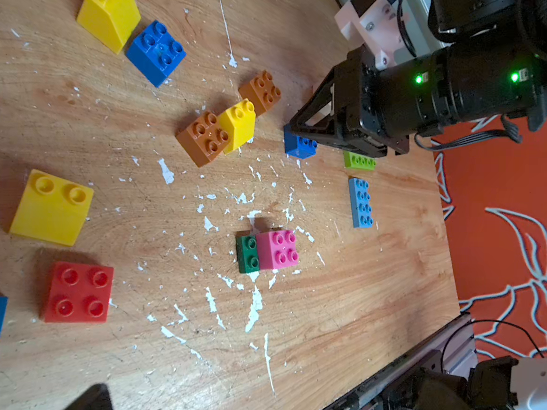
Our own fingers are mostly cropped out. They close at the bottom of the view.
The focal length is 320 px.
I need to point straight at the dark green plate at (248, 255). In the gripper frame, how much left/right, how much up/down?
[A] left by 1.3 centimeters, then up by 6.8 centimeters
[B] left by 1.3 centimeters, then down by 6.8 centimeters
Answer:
B
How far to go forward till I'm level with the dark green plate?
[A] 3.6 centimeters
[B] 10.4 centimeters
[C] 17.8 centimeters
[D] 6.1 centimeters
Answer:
C
